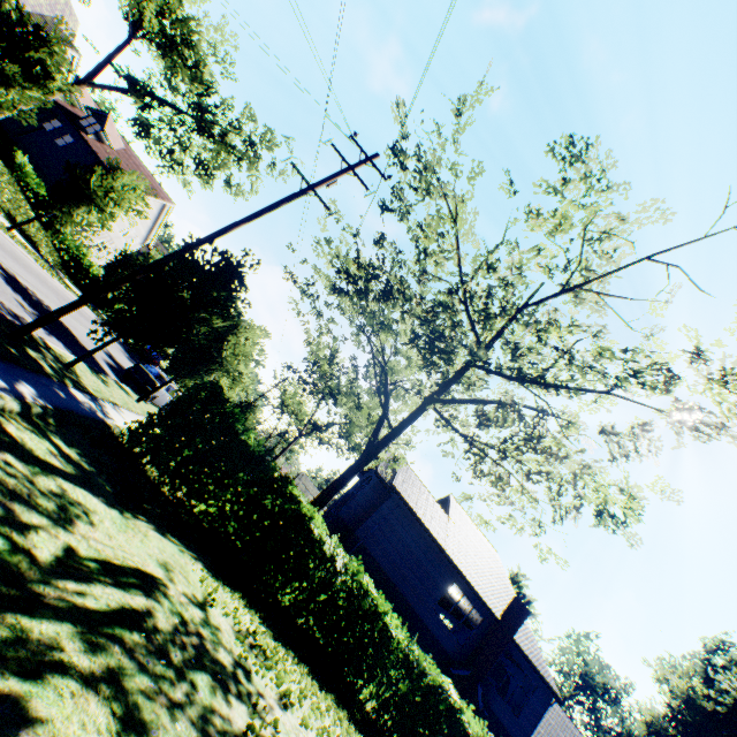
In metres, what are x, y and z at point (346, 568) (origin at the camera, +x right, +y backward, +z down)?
(-0.71, -11.66, 6.32)

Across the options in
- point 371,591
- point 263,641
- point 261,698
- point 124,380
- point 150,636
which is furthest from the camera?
point 124,380

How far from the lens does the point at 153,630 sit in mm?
4816

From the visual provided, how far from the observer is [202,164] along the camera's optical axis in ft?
77.7

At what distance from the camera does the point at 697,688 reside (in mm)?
38031

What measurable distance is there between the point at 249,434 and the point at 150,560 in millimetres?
5278

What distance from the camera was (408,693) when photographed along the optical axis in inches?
433

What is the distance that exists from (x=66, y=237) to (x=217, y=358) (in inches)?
955

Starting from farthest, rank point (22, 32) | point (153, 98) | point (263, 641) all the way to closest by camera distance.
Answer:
point (153, 98) > point (22, 32) > point (263, 641)

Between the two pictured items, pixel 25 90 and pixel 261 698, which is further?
pixel 25 90

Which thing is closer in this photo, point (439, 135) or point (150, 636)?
point (150, 636)

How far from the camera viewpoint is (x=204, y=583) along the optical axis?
7223 millimetres

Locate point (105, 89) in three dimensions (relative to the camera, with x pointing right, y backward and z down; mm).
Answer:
(-15486, -21688, -16435)

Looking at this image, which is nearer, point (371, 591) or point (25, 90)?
point (371, 591)

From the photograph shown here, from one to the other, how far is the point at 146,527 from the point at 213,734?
4703mm

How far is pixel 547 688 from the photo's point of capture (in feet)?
71.5

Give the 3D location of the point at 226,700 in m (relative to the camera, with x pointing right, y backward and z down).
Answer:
(-1.93, -5.01, 4.51)

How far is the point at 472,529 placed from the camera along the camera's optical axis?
27.3 metres

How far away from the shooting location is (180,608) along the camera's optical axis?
589 centimetres

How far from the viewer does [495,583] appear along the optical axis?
2453 centimetres

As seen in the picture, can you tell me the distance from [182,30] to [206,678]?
2980 centimetres

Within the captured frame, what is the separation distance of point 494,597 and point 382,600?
51.1 ft

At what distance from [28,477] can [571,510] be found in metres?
17.0
